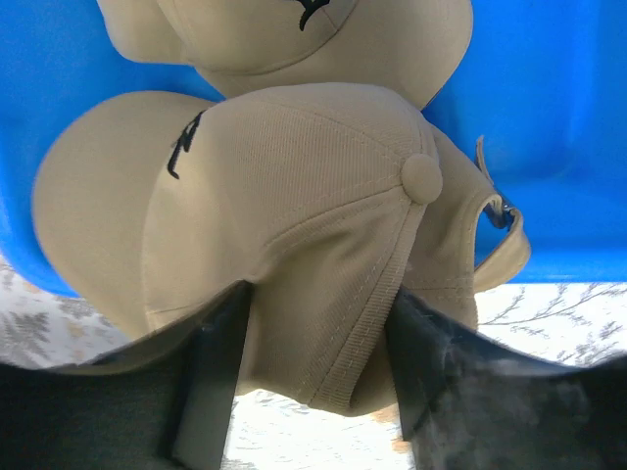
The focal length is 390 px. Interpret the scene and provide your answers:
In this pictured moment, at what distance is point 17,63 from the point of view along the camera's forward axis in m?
0.208

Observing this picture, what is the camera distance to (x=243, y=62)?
0.815 feet

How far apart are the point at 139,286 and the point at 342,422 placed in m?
0.250

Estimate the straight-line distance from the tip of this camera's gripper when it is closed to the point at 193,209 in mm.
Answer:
63

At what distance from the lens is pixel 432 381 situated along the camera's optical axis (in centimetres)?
8.3

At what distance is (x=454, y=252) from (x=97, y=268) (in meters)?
0.176

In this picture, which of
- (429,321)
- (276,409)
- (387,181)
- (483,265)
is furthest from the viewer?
(276,409)

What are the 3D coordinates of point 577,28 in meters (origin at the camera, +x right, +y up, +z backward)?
(0.174, 0.141, -0.254)

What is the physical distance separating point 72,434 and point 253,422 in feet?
1.177

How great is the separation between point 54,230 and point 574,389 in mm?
242

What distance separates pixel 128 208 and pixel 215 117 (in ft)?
0.270

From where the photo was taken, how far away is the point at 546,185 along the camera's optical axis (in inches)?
10.73

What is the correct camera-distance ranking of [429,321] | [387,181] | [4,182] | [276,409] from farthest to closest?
[276,409] → [4,182] → [387,181] → [429,321]

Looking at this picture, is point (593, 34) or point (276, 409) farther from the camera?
point (276, 409)

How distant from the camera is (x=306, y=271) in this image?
0.411ft

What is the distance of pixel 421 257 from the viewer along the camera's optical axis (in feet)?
0.494

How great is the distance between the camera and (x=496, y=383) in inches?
2.09

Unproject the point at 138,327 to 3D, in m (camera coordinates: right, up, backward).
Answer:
(-0.088, -0.043, -0.188)

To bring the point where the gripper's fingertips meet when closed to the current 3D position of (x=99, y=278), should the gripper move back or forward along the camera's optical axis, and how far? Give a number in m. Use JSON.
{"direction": "forward", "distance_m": 0.049}

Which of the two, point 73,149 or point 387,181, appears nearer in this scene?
point 387,181

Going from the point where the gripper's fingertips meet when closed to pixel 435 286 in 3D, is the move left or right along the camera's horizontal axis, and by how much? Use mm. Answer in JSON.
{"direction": "right", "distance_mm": 47}

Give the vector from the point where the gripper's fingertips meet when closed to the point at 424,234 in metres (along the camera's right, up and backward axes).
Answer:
(0.043, 0.021, -0.003)

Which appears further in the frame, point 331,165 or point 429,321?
point 331,165

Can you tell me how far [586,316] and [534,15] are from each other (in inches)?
9.15

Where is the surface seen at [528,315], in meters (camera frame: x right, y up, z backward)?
(0.174, -0.063, -0.314)

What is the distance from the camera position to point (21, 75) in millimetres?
210

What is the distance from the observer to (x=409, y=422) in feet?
0.343
